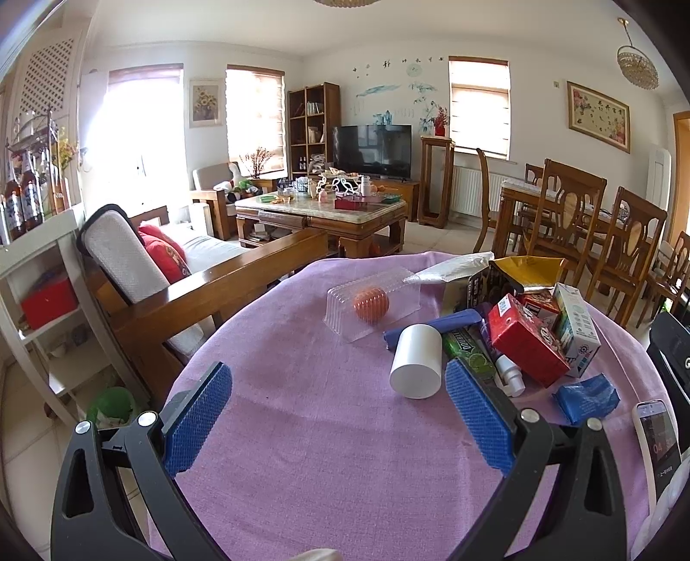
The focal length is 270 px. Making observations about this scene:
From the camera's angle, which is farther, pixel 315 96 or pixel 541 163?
pixel 315 96

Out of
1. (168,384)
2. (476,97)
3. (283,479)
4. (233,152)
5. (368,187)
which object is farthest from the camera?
(233,152)

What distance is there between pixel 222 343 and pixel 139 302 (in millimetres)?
618

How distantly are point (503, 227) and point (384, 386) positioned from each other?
1943 mm

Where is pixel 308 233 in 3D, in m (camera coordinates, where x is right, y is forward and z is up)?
(-0.129, 1.089, 0.230)

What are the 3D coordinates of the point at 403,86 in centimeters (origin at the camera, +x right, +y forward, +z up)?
(92.3, 293.2, 287.8)

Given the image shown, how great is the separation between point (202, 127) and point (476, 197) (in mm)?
3758

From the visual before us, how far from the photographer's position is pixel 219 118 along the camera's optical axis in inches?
114.66

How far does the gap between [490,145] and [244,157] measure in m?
3.49

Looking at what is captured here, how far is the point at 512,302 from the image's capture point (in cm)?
20.3

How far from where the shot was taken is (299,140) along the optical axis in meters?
4.00

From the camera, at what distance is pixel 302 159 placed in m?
4.13

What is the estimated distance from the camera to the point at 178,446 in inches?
2.38

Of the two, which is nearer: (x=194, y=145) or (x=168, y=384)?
(x=168, y=384)

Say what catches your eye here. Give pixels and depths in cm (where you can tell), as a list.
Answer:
- purple tablecloth [327, 453]: 16.7 cm
- white cup [416, 367]: 19.3 cm
- clear box [373, 302]

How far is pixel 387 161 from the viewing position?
3.30 metres

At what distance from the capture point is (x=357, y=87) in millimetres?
3294

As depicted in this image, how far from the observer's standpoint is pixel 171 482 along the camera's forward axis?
41 millimetres
